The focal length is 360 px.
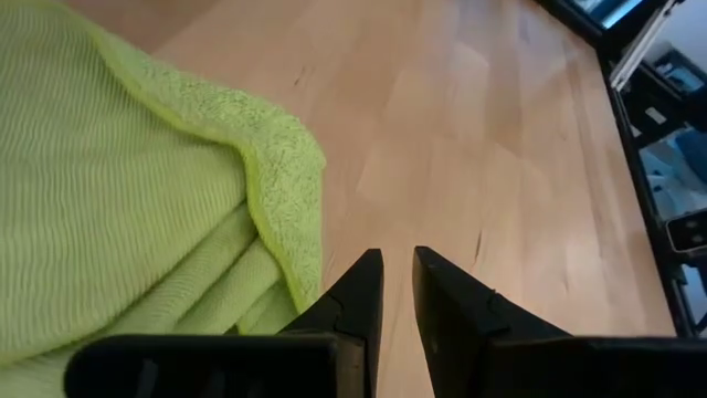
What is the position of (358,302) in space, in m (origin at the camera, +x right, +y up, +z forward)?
(0.000, -0.019, 0.070)

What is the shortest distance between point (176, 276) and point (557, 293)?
25.9cm

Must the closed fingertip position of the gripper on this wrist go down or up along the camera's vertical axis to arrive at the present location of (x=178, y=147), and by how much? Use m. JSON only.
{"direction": "up", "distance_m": 0.043}

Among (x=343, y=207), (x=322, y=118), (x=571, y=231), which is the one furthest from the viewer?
(x=571, y=231)

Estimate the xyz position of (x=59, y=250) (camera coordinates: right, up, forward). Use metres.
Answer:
(-0.099, -0.016, 0.117)

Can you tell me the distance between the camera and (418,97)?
30.0 centimetres

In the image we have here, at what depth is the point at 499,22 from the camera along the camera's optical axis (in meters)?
0.48

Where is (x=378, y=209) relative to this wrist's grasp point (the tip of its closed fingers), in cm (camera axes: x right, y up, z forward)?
(0.3, 1.5, 11.2)

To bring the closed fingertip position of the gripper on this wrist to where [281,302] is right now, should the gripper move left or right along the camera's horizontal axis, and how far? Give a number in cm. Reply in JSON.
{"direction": "left", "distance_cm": 4.3}

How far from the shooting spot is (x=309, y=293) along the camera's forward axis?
0.17 m

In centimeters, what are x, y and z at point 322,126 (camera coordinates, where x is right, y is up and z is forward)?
(-2.3, 4.9, 23.2)

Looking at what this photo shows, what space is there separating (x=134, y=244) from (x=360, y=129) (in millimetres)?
161

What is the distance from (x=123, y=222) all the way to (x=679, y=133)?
95.6 cm

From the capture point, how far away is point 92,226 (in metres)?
0.12

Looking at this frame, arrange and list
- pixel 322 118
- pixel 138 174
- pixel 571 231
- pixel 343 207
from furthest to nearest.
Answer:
pixel 571 231, pixel 322 118, pixel 343 207, pixel 138 174

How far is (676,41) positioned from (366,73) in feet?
12.21

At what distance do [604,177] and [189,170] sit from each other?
438 millimetres

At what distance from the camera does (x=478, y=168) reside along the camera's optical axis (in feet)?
0.97

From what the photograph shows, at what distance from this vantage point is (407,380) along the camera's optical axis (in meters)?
0.18

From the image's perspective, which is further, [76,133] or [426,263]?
[76,133]

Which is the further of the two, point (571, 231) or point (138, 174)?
point (571, 231)

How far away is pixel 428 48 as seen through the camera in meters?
0.35

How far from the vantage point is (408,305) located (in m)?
0.20

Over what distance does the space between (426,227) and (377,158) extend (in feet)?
0.18

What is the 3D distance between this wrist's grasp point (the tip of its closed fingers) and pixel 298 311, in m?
0.06

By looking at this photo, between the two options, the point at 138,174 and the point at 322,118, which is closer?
the point at 138,174

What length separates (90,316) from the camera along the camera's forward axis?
11.2cm
